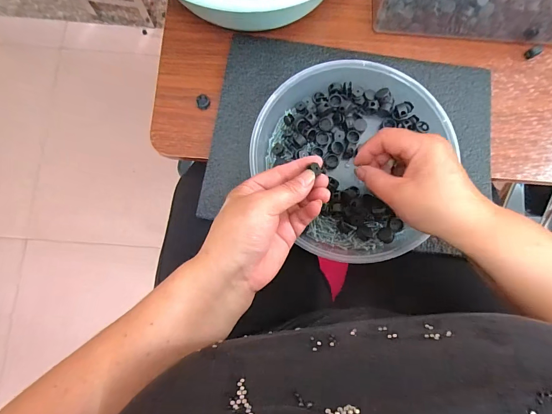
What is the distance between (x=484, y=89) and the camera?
0.417 metres

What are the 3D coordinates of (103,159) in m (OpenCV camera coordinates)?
(-0.587, -0.163, 1.084)

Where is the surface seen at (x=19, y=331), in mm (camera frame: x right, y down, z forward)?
(-673, 326, 835)

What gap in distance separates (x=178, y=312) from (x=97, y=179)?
97.9 cm

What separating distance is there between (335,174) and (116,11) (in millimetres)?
1348

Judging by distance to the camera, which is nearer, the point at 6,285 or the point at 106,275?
the point at 6,285

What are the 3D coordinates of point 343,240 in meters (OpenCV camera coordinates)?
(0.077, 0.038, 0.364)

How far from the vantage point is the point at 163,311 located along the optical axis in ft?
0.762

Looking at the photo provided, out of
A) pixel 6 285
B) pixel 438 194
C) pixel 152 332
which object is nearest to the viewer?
pixel 152 332

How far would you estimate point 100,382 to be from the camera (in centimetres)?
21.5

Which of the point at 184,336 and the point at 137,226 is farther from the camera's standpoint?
the point at 137,226

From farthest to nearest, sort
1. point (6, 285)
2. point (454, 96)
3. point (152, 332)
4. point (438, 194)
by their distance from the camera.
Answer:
point (6, 285), point (454, 96), point (438, 194), point (152, 332)

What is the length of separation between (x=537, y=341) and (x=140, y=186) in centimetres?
111.6

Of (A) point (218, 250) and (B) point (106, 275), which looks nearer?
(A) point (218, 250)

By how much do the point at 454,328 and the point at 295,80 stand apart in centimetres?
30.1

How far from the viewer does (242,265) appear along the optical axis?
247 mm

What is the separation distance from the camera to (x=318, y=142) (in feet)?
1.276

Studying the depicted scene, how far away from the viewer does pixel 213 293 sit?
0.242 m

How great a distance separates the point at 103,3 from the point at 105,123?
493 millimetres

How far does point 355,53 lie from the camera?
0.437 meters

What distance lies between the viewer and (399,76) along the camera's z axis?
1.224ft

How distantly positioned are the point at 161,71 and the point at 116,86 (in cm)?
92.2

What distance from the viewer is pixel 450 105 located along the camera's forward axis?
413 mm
